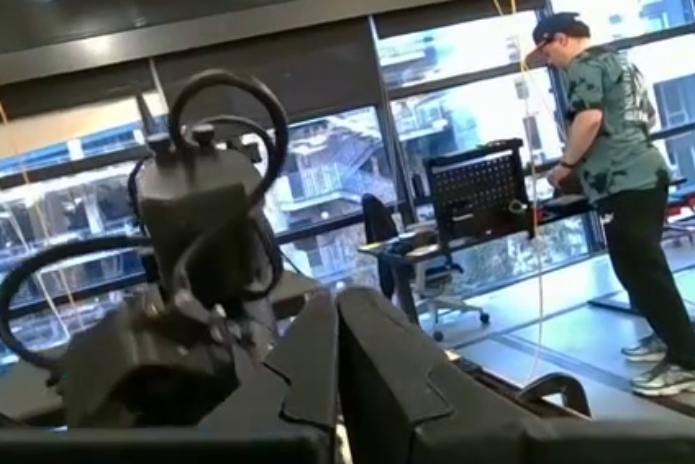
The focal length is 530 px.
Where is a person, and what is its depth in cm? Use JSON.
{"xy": [613, 176], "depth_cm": 237.5}
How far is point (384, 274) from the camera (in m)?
3.363
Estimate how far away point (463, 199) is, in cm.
240.3
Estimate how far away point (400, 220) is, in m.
3.809
